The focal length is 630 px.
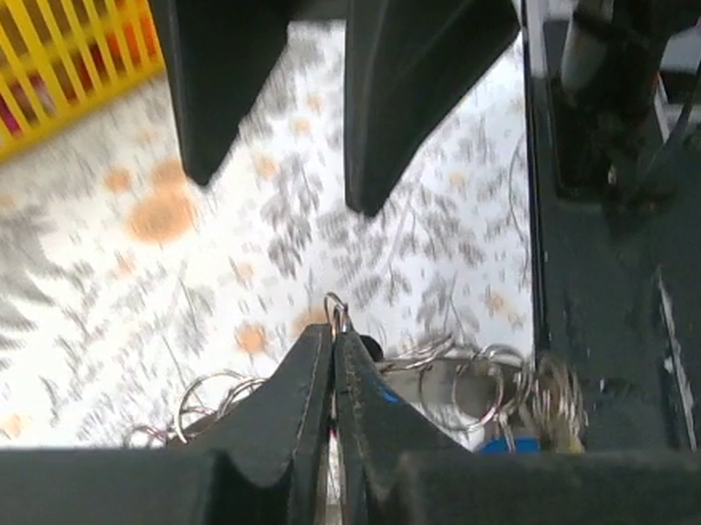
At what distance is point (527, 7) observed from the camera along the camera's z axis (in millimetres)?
529

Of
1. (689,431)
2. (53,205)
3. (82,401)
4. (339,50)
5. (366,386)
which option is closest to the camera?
(366,386)

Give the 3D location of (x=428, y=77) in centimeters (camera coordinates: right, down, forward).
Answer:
(2.3, -5.5, 18.7)

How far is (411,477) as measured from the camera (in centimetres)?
3.3

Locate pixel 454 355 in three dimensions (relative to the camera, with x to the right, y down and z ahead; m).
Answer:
(0.054, 0.049, 0.329)

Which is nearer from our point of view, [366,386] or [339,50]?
[366,386]

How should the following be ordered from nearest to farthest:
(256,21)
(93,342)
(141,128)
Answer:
(256,21), (93,342), (141,128)

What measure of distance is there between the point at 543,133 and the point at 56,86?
13.53 inches

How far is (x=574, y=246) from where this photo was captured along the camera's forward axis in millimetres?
370

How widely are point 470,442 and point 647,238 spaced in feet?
0.553

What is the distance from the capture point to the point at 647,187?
15.12 inches

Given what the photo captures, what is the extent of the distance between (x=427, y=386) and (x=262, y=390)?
0.743 ft

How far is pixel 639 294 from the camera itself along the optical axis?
1.132 feet

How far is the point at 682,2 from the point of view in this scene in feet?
1.131

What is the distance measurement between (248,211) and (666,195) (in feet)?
0.851

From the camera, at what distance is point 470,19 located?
18.7cm

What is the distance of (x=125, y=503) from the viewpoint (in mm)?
32

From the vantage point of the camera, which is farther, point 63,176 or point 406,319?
point 63,176

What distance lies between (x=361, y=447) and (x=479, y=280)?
0.289 m

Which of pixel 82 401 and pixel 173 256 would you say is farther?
pixel 173 256

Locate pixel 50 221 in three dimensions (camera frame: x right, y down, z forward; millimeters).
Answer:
(-202, -28, 416)

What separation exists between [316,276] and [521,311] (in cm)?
11.7

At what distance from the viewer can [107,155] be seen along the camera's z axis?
45.3 cm
